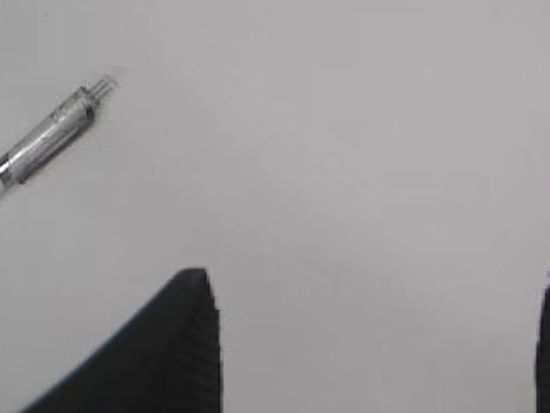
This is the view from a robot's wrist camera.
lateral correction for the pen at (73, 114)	Left.
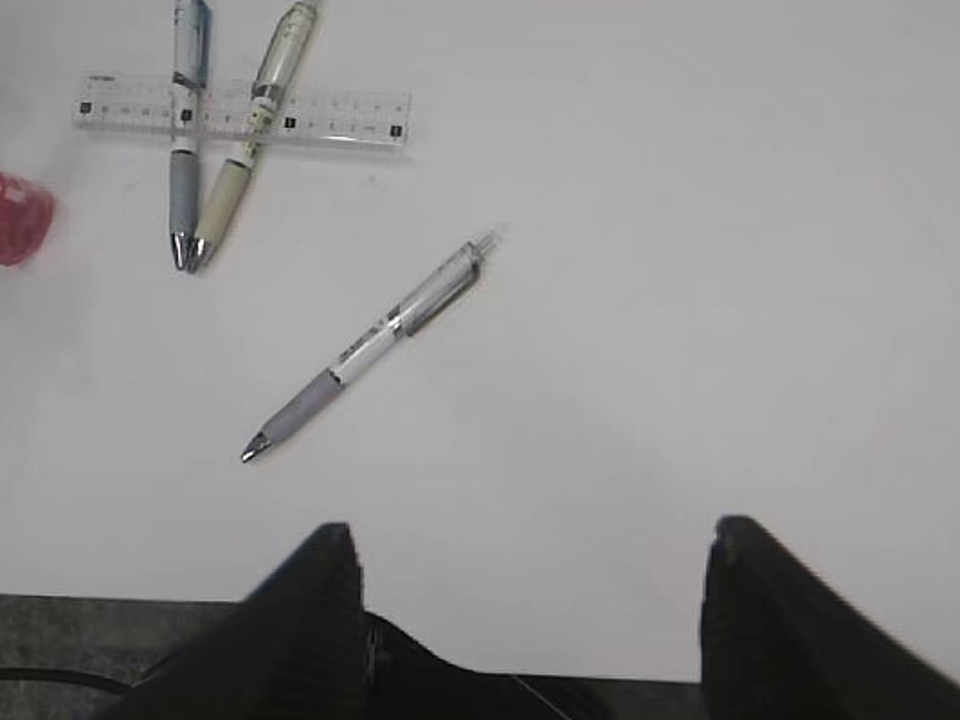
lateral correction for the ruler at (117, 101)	Left.
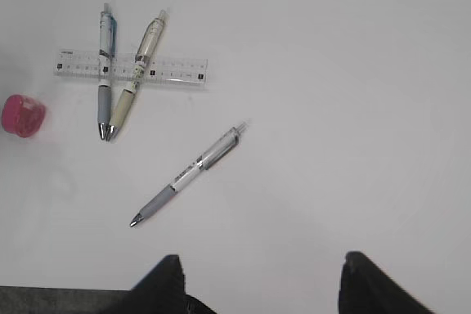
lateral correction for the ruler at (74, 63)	Left.
